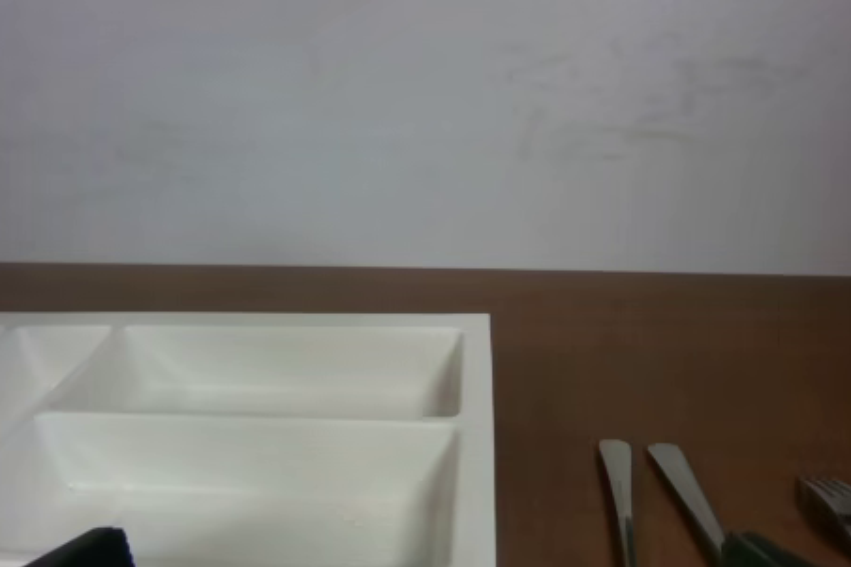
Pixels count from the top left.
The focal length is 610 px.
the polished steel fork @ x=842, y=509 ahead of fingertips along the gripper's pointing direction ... 17.5cm
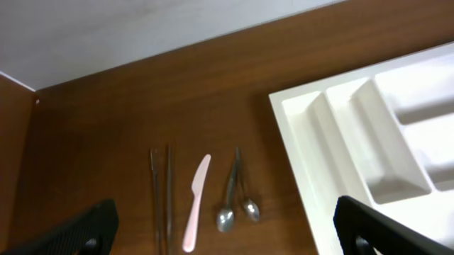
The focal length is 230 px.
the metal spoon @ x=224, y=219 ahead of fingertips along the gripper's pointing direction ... 22.0cm
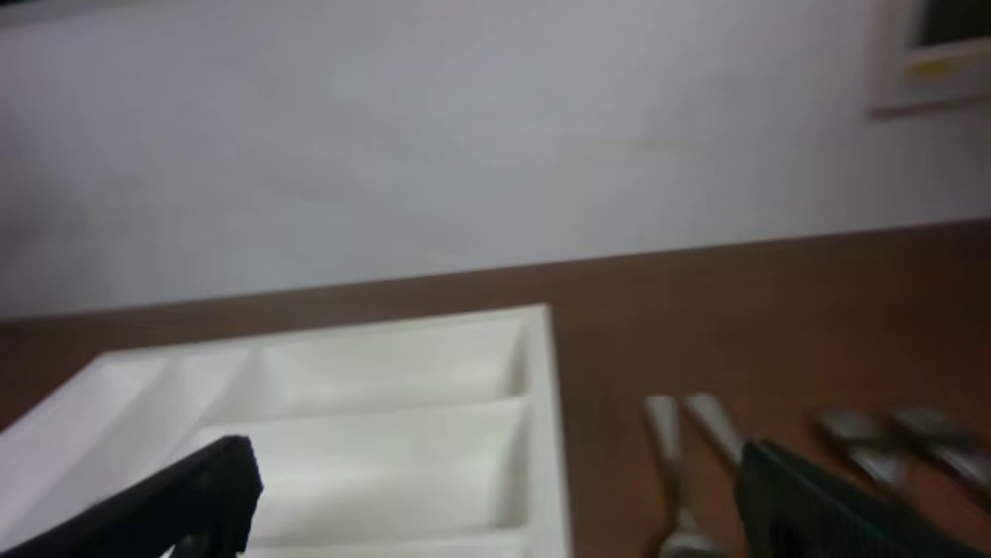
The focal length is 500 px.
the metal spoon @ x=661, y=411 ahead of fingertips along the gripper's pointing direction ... 22.4cm
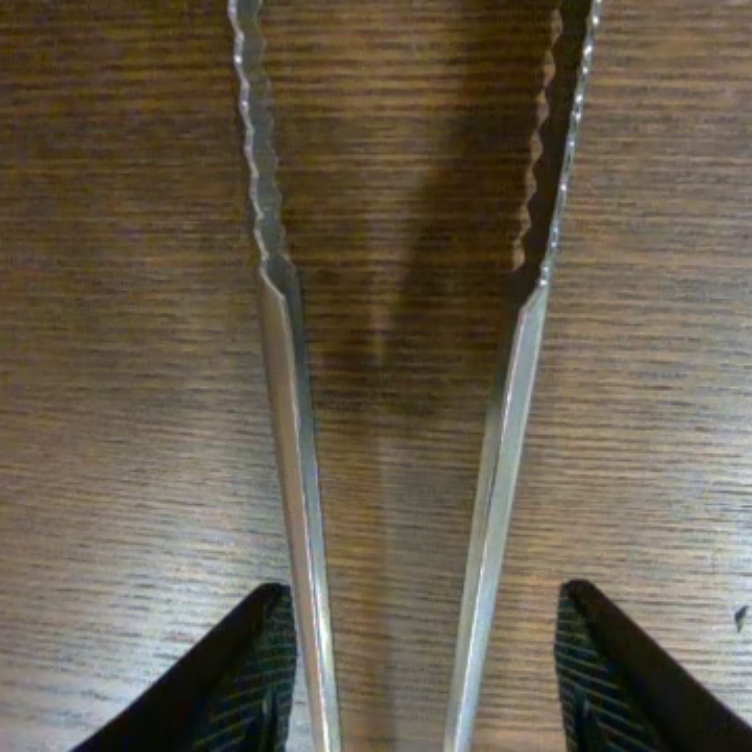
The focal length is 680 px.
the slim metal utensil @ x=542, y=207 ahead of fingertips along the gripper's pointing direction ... 2.6cm
